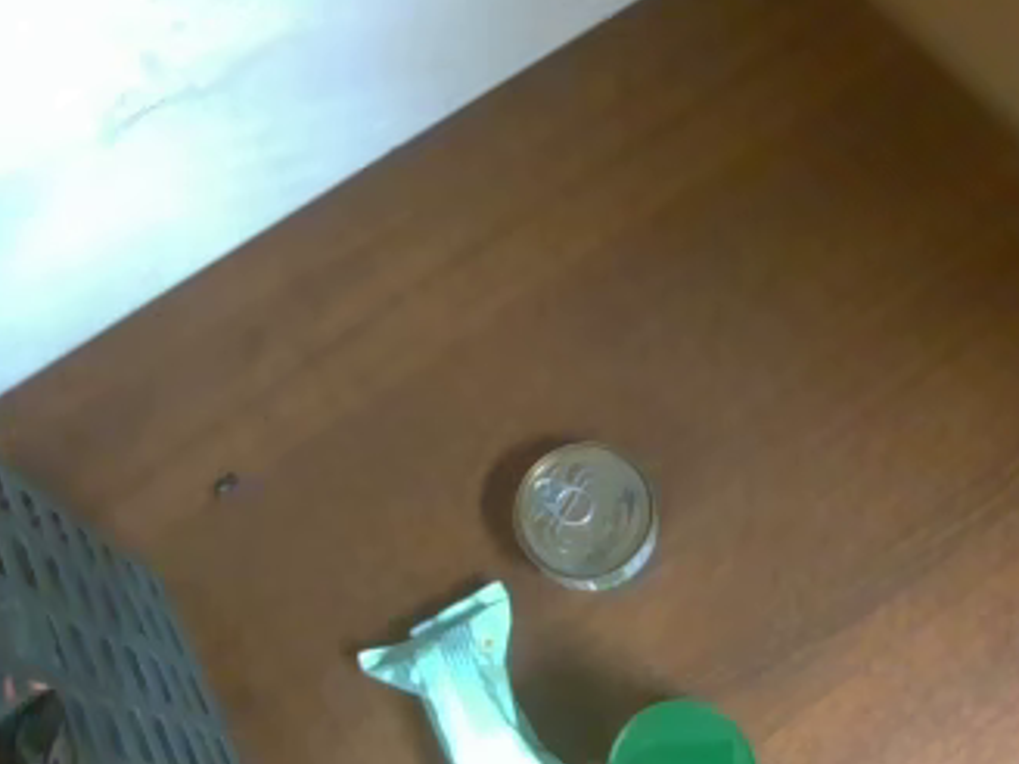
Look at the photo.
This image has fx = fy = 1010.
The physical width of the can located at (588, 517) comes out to eight centimetres.
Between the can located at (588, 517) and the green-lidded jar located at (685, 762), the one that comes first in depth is the green-lidded jar.
